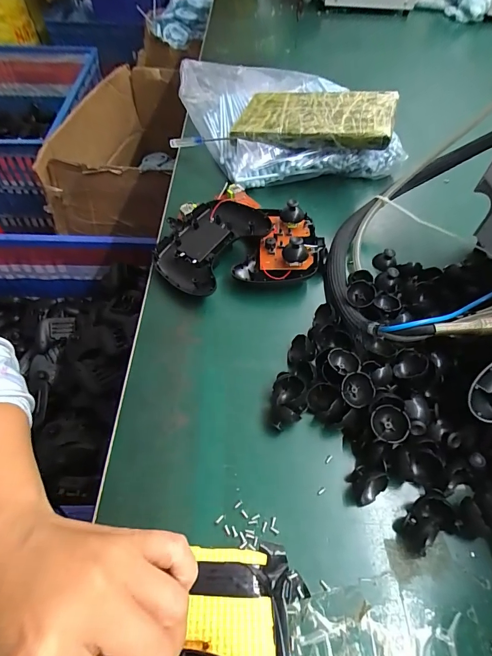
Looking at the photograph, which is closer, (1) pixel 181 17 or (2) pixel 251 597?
(2) pixel 251 597

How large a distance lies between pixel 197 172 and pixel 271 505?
469mm

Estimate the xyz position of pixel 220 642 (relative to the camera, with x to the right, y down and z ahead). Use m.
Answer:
(-0.014, 0.177, 0.204)

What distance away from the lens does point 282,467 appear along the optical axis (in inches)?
10.90

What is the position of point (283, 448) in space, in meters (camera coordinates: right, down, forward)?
(0.029, 0.095, 0.286)

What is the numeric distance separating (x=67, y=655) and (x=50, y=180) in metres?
1.137

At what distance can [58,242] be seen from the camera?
93.8 centimetres

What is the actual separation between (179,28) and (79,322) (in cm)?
141.7

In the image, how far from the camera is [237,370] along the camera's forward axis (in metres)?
0.324

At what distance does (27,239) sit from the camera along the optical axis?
36.85 inches

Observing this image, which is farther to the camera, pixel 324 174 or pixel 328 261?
pixel 324 174

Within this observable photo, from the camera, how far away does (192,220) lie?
0.416m

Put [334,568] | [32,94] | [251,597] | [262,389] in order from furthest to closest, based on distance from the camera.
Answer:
[32,94] → [262,389] → [334,568] → [251,597]

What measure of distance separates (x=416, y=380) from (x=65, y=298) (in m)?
1.046

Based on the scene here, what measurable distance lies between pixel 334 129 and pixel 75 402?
0.777 metres

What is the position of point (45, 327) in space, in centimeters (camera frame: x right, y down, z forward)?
(-51.8, -0.2, 93.9)

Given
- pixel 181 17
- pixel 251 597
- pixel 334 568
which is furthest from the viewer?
pixel 181 17

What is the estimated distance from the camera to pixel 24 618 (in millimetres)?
145

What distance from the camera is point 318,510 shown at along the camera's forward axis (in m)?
0.261

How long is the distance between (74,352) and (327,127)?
74.7cm

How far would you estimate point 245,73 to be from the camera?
0.693 meters

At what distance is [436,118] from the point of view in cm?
132.2

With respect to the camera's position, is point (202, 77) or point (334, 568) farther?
point (202, 77)
